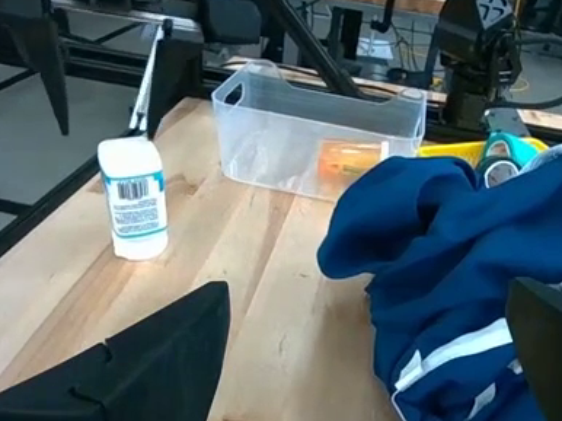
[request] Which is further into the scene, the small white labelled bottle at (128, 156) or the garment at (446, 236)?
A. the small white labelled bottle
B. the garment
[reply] A
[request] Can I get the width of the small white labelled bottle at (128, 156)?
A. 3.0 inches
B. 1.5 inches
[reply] B
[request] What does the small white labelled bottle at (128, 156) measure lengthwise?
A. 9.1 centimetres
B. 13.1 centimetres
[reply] A
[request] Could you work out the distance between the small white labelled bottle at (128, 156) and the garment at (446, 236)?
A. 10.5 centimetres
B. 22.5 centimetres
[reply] B
